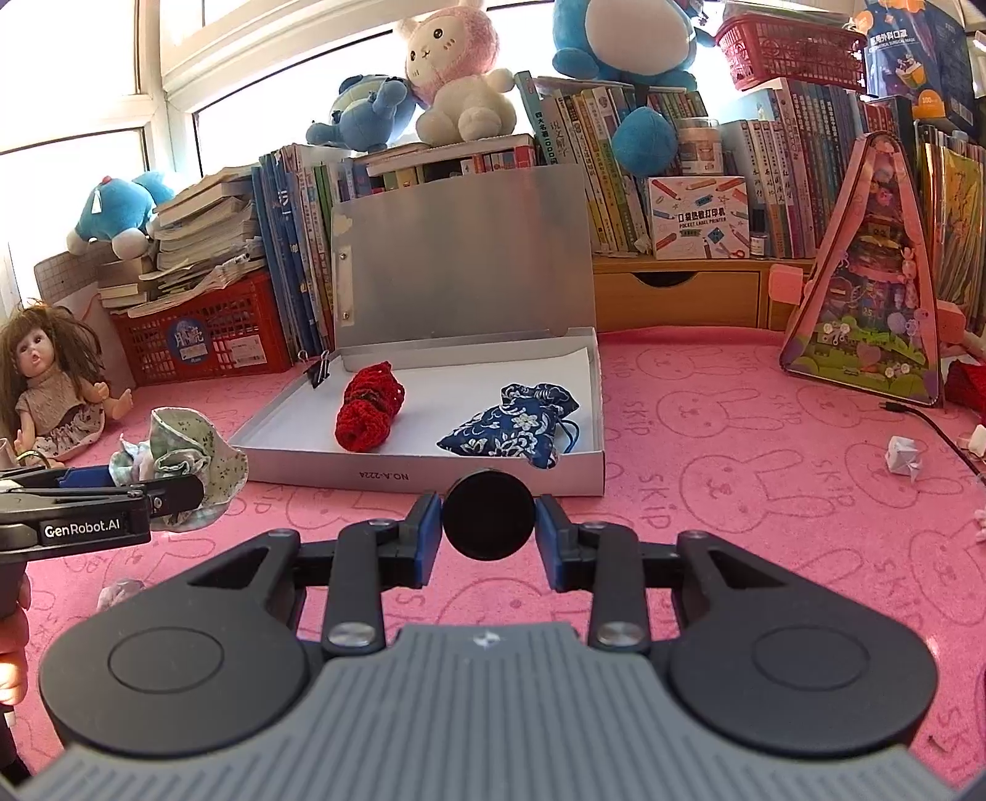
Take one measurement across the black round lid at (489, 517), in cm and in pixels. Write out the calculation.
Real size ≈ 2.5 cm
Edges: (475, 473), (503, 558)
Size in the image = √((503 - 475)² + (558 - 473)²) = 89 px
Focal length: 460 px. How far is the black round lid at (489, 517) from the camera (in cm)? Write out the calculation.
Distance = focal length × real size / size in the image = 460 × 2.5 / 89 = 12.9 cm
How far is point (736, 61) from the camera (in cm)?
42.6
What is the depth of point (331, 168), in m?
0.514
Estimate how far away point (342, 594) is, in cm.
6.7
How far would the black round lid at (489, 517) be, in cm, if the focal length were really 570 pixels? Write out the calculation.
Distance = focal length × real size / size in the image = 570 × 2.5 / 89 = 16.0 cm
